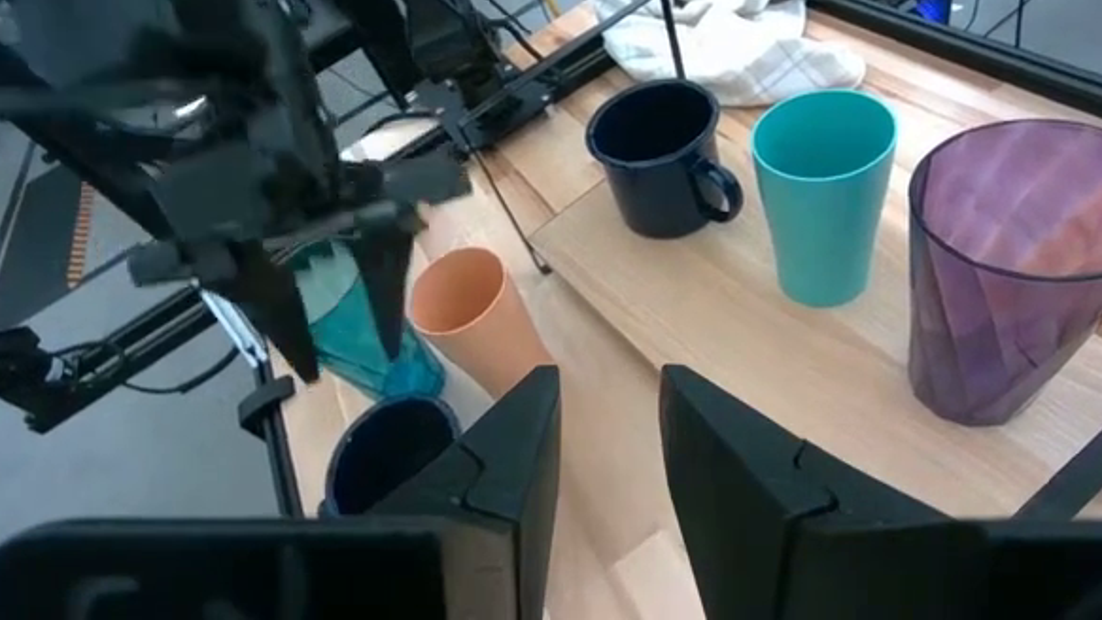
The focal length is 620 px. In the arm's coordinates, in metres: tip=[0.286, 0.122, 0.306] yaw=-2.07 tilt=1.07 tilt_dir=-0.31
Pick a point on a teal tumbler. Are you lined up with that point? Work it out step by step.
Teal tumbler: pixel (348, 320)
Where the gripper would land if lowered vertically: below the image
Gap right in the image ≈ -0.240 m
Gap up in the image ≈ 0.202 m
Image right, in the arm's axes = (cos(yaw), sin(yaw)) = (cos(-2.07), sin(-2.07)) = (-0.479, -0.878)
Image up, in the arm's axes = (-sin(yaw), cos(yaw)) = (0.878, -0.479)
Move = gap right × image right + gap up × image up = -0.240 × (-0.479, -0.878) + 0.202 × (0.878, -0.479) = (0.292, 0.114) m
New position = tip + move = (0.286, 0.122) + (0.292, 0.114) = (0.578, 0.236) m
Length of the move = √(0.292² + 0.114²) = 0.313 m
Lined up (within 0.02 m)? 0.313 ≥ 0.02, so no
